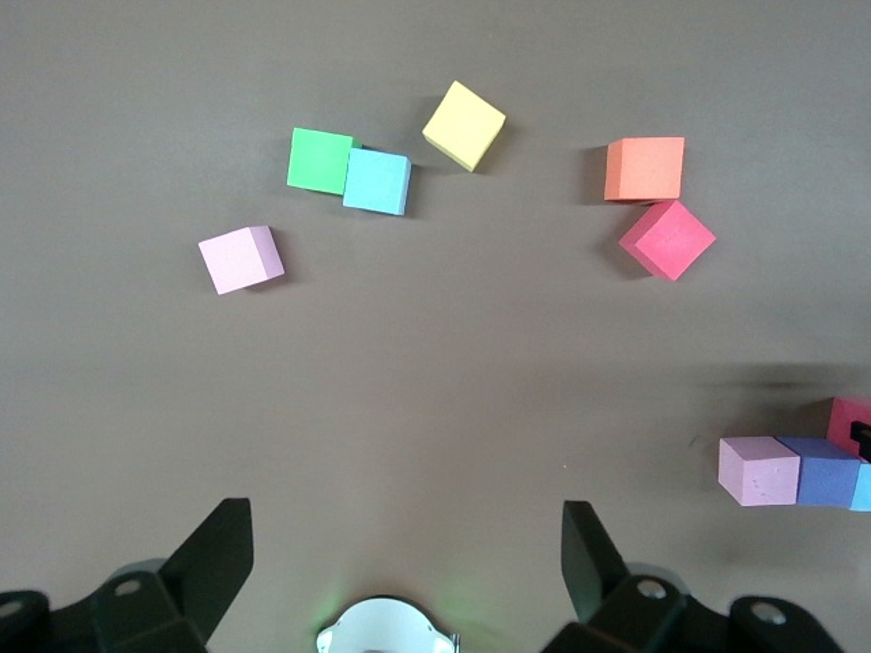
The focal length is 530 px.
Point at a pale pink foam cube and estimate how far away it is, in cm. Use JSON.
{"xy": [240, 257], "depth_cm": 57.0}
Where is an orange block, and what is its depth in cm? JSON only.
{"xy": [645, 166], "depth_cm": 53.5}
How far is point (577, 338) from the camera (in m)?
0.64
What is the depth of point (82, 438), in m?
0.69
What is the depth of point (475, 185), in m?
0.60
